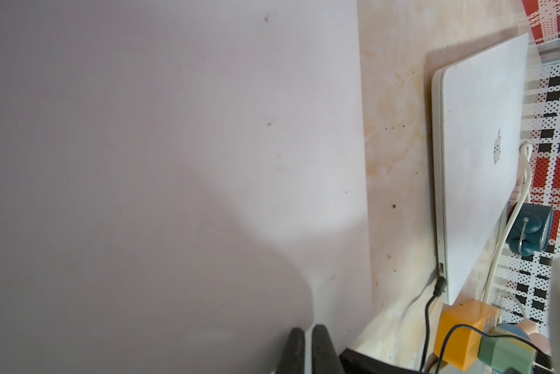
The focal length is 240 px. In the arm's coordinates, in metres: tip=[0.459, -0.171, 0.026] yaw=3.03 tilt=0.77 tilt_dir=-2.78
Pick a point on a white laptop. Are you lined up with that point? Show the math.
White laptop: at (478, 87)
Spot straight below the gripper: (304, 338)
Error right in the image ≈ 0.198 m
Error up in the image ≈ 0.128 m
Image right, in the arm's axes = (cos(yaw), sin(yaw)) = (cos(3.03), sin(3.03)) = (-0.994, 0.111)
Image up, in the arm's axes = (-sin(yaw), cos(yaw)) = (-0.111, -0.994)
Move = error right * image right + error up * image up = 0.198 * (-0.994, 0.111) + 0.128 * (-0.111, -0.994) = (-0.211, -0.105) m
New position = tip + move = (0.459, -0.171) + (-0.211, -0.105) = (0.248, -0.276) m
Length of the move = sqrt((-0.211)^2 + (-0.105)^2) = 0.236 m
Lined up (within 0.02 m)? 0.236 >= 0.02, so no
